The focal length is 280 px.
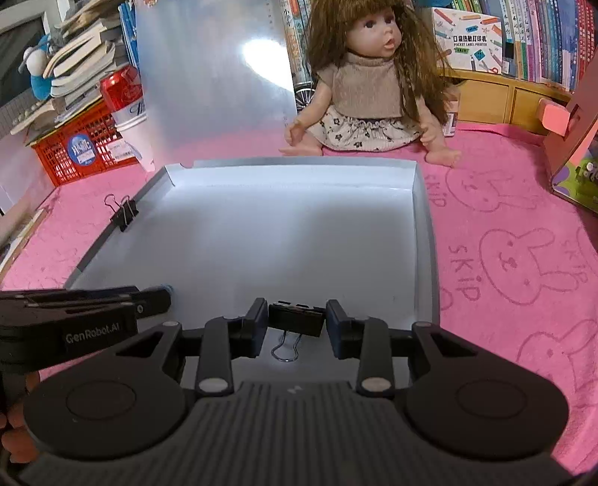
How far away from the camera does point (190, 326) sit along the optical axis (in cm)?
18.8

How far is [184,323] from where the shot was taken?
0.625 feet

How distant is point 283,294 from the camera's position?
0.197 m

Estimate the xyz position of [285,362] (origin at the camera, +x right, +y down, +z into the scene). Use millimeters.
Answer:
(-6, 77, 160)

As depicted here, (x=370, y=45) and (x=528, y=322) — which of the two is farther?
(x=370, y=45)

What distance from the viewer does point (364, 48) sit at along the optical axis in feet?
0.804

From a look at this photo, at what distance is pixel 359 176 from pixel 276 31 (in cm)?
24.0

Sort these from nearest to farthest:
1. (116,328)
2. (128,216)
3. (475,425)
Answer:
(475,425)
(116,328)
(128,216)

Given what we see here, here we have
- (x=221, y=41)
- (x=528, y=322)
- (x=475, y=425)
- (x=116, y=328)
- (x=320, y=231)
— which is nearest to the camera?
(x=475, y=425)

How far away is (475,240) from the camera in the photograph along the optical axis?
0.204 meters

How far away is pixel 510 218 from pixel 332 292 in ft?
0.635

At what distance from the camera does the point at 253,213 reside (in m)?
0.266

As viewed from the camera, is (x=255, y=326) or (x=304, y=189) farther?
(x=304, y=189)

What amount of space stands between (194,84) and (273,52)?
0.405 ft

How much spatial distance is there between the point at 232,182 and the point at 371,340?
0.863 ft

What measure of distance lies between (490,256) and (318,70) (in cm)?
28.5

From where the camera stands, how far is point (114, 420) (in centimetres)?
3.8

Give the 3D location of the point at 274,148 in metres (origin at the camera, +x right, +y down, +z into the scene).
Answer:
(-0.029, -0.120, 0.358)

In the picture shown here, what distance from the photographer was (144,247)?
0.259 meters

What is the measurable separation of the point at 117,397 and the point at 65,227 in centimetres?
46.2

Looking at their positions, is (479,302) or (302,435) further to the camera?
(479,302)

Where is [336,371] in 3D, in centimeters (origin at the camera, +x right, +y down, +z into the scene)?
(2.4, 7.9, 15.1)

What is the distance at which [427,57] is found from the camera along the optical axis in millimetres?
253
